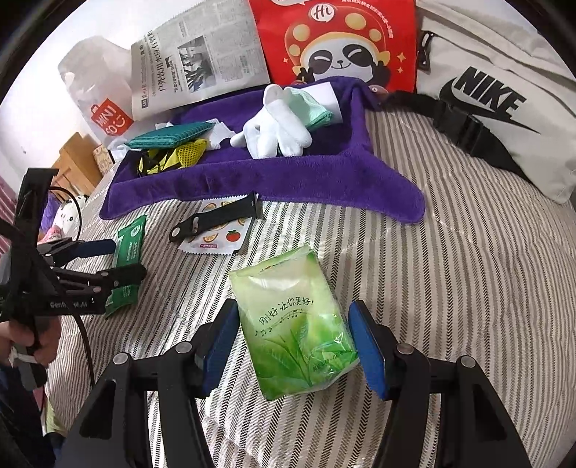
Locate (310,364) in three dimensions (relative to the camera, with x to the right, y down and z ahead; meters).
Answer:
(0.009, 0.057, 0.086)

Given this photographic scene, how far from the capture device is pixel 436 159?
0.19 metres

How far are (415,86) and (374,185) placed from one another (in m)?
0.24

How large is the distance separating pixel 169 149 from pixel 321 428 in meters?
0.33

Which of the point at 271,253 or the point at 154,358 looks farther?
the point at 271,253

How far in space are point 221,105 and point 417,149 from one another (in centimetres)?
31.2

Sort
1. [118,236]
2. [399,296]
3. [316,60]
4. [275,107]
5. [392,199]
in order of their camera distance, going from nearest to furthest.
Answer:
[399,296]
[392,199]
[275,107]
[118,236]
[316,60]

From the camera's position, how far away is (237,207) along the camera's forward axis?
0.637ft

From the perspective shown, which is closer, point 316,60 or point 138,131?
point 316,60

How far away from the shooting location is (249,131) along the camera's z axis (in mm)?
220

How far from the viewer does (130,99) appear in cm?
29.6

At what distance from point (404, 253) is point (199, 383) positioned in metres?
0.14

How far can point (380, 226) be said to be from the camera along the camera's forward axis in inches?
6.22

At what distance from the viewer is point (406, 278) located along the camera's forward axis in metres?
0.13

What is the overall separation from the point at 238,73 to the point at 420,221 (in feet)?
1.15

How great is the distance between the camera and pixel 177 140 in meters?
0.24

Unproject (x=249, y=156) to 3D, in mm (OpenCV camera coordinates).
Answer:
(-44, -88, 243)

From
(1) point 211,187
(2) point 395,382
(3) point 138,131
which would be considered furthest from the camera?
(3) point 138,131

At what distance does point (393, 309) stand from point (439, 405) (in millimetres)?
70

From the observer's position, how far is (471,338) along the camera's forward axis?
0.09 metres

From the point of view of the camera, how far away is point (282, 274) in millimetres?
107

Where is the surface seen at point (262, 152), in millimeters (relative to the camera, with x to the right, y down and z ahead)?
(-22, -69, 183)

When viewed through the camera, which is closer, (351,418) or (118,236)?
(351,418)
